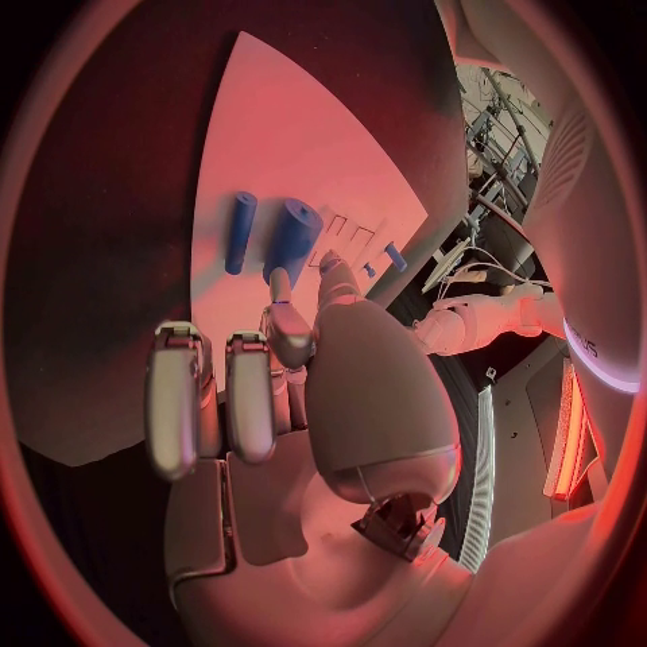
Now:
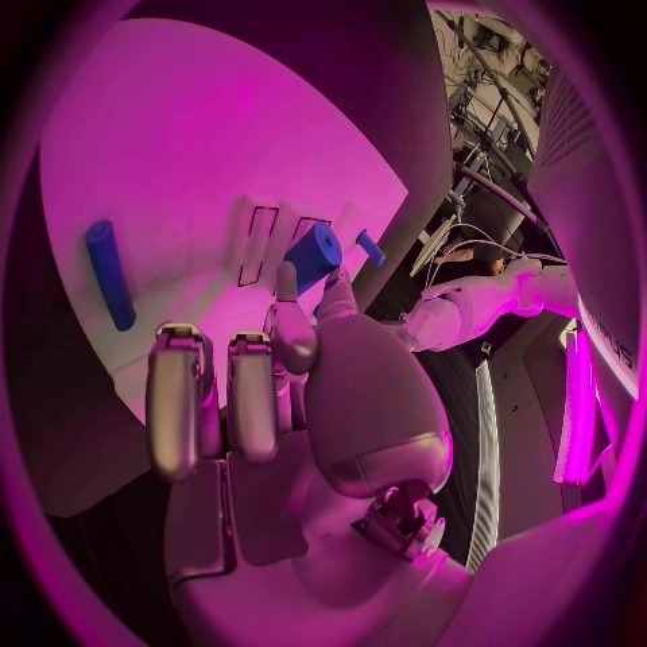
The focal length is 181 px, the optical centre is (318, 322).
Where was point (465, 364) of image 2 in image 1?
[469, 386]
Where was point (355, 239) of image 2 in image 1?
[384, 248]
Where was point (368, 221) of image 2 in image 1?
[396, 236]
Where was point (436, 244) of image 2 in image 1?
[449, 264]
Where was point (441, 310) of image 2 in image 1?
[448, 320]
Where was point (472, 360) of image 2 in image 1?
[476, 384]
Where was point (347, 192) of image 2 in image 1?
[385, 211]
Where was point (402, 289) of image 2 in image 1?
[414, 305]
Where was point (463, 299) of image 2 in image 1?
[468, 314]
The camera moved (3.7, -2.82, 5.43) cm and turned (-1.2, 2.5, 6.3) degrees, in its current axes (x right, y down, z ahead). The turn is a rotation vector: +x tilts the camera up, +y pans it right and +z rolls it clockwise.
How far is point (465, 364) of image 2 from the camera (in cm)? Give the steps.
Match in image 1: (469, 386)
Lens distortion: too large to triangulate
Estimated depth ≈ 222.1 cm
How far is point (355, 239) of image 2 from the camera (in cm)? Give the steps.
Match in image 1: (384, 248)
Lens distortion: too large to triangulate
Estimated depth ≈ 22.9 cm
